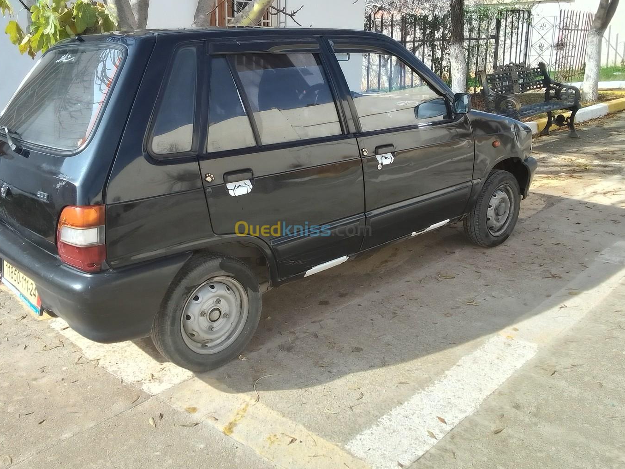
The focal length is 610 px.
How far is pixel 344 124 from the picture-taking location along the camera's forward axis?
3.79 m

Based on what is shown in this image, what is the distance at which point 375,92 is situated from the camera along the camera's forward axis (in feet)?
13.6

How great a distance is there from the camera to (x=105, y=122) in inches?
113

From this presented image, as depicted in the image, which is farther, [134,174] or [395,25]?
[395,25]

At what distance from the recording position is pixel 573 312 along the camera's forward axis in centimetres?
416

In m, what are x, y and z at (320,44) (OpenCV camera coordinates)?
(0.05, -1.18, 3.77)

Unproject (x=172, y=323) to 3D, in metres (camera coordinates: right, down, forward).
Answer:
(-0.74, 0.47, 3.20)

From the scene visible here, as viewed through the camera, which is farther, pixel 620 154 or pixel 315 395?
pixel 620 154

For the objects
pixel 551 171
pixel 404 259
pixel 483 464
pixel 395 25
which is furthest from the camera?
pixel 395 25

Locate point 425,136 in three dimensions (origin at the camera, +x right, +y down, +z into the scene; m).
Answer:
(0.79, -0.69, 4.28)

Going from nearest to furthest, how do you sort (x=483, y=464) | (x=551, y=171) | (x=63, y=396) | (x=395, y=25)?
(x=483, y=464) < (x=63, y=396) < (x=551, y=171) < (x=395, y=25)

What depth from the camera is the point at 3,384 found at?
132 inches

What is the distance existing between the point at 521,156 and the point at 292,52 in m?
2.53

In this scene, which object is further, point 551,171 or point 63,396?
point 551,171

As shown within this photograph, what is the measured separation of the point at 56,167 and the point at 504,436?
2.51 m

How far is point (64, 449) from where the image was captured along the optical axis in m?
2.83

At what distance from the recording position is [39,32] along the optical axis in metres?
4.31

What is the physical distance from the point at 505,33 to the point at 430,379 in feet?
35.6

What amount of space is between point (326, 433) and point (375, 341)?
969 mm

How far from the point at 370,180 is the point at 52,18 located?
8.07 feet

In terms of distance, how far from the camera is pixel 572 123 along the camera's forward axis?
10.3 meters

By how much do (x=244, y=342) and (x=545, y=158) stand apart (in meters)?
6.74

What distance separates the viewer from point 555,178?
7791mm
